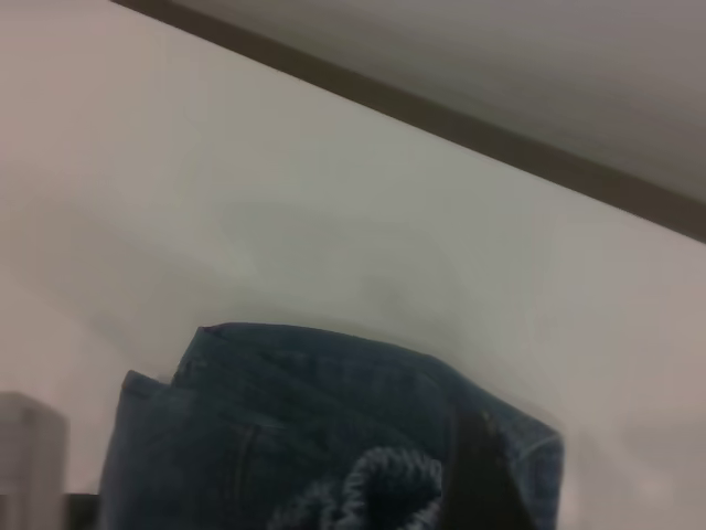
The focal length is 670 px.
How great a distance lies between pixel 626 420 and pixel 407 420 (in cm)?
12.2

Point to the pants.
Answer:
[277,420]

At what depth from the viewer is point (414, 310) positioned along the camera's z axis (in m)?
0.432

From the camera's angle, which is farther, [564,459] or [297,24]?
[297,24]

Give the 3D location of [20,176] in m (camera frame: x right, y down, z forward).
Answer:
(-0.266, -0.078, 0.552)

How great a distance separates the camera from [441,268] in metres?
0.438

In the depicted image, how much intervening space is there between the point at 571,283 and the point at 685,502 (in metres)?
0.134

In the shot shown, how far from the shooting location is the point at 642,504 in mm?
366

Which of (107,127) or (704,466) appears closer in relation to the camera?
(704,466)

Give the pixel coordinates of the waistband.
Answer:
[375, 486]

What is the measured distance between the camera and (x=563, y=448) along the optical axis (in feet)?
1.264

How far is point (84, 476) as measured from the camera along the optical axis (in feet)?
1.496

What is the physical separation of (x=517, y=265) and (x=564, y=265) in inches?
1.09

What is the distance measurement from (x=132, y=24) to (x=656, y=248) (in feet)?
1.449

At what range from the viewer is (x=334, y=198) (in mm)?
470

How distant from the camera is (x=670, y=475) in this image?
1.201 ft

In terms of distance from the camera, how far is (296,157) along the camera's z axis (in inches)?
19.15

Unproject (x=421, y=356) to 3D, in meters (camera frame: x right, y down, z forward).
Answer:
(0.046, 0.052, 0.419)
